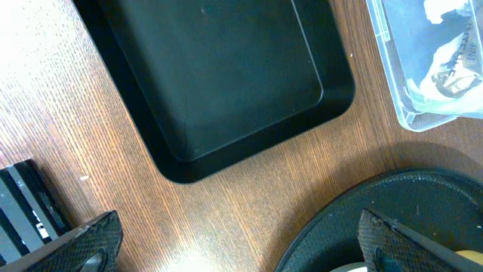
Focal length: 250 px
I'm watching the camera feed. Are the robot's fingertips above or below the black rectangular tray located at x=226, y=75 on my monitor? below
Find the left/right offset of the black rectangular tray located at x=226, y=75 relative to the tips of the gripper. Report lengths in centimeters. left: 1.6 cm
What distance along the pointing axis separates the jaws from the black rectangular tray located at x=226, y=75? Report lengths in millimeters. 169 mm
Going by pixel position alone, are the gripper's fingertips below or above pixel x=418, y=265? above
